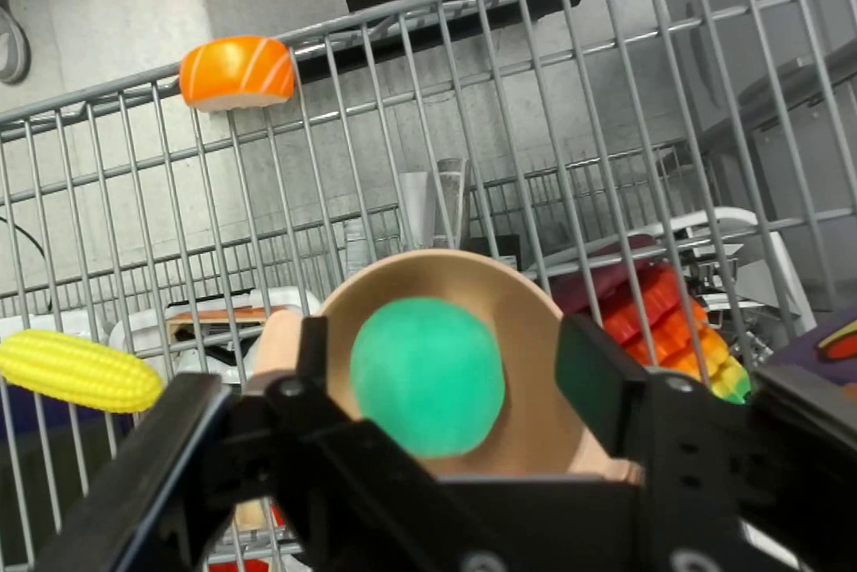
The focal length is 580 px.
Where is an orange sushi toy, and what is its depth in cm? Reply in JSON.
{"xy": [238, 72], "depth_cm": 28.1}
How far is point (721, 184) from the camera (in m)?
0.821
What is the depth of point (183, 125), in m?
1.110
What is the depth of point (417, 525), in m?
0.075
